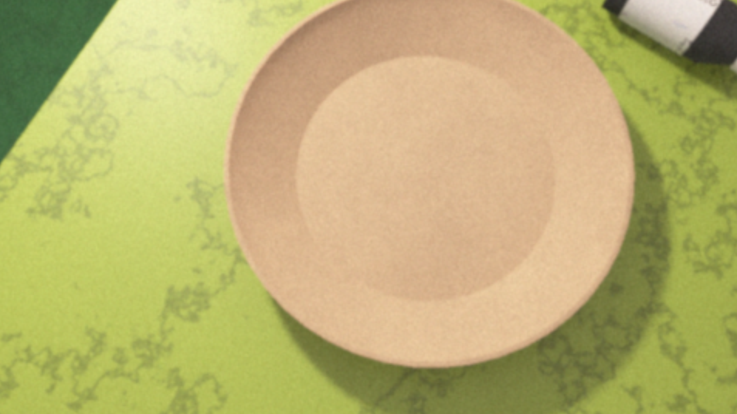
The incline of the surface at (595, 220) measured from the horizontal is 35°.
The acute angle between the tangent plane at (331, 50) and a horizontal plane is 33°.
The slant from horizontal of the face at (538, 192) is 0°.
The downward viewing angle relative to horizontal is 74°.
